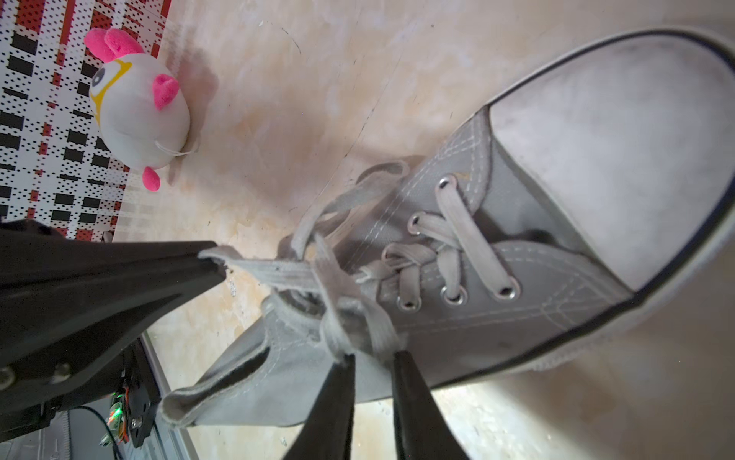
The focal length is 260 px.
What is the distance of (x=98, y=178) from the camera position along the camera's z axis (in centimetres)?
50.9

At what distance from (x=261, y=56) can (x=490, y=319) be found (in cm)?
29.6

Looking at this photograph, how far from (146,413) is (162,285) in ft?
1.083

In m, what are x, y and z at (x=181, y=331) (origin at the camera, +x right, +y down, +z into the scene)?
(-0.217, 0.113, 0.297)

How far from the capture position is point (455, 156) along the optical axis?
0.099 meters

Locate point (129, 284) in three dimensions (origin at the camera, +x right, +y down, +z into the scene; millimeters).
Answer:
(-83, 19, 89)

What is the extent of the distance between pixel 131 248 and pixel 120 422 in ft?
1.375

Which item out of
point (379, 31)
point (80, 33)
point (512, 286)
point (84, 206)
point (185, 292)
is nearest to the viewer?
point (512, 286)

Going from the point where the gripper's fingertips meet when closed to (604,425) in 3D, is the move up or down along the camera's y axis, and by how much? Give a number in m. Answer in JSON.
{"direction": "down", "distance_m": 0.020}

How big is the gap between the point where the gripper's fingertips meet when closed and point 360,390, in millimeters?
12

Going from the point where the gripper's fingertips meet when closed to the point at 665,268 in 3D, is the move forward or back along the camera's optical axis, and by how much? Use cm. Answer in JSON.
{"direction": "back", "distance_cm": 2.5}

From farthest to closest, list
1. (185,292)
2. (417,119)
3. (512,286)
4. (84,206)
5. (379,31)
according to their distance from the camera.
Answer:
(84,206) > (379,31) > (417,119) > (185,292) > (512,286)

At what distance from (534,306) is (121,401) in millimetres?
509

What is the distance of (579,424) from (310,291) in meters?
0.116

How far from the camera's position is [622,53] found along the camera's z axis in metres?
0.076

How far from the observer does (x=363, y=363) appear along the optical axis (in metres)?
0.091

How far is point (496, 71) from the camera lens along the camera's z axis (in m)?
0.130

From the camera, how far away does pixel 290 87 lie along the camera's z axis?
22.7 cm

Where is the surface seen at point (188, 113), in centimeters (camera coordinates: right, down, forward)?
(-23.0, -13.4, 32.7)

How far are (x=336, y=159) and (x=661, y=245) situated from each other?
16.4 centimetres

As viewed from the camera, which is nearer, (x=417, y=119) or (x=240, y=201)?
(x=417, y=119)

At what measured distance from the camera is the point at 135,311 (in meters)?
0.110

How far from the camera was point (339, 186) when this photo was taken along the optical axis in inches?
7.16

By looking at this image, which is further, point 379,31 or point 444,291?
point 379,31

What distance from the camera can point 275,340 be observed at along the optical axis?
0.368 ft

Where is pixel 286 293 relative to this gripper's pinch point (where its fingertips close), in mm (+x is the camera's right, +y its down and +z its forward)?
(-33, -27, 4)

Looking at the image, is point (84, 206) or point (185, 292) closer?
point (185, 292)
